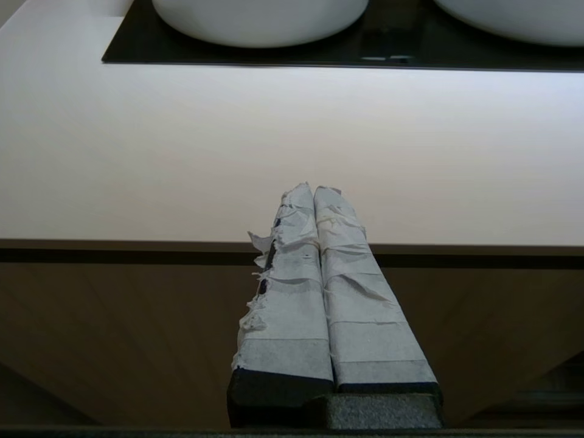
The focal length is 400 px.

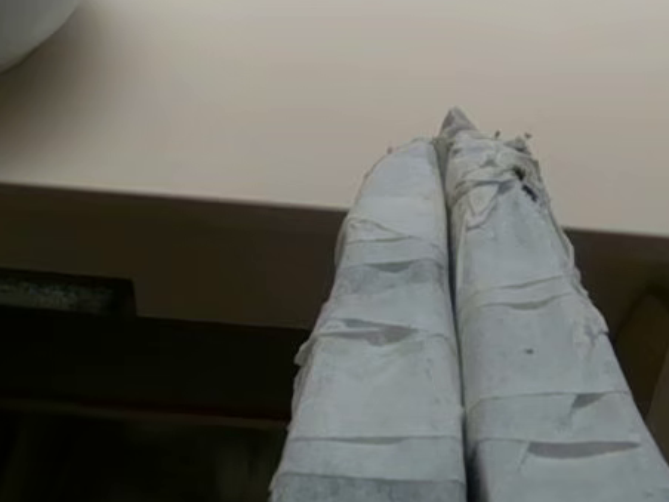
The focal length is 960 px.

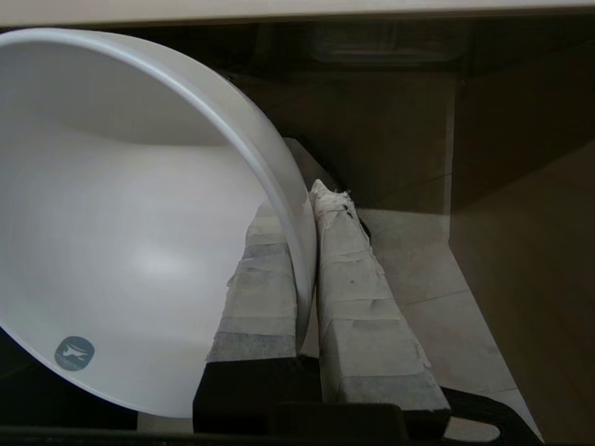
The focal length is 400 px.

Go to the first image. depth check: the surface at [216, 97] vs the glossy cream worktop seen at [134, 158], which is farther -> The surface at [216, 97]
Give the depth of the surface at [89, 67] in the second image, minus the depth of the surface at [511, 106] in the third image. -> -18.5 cm
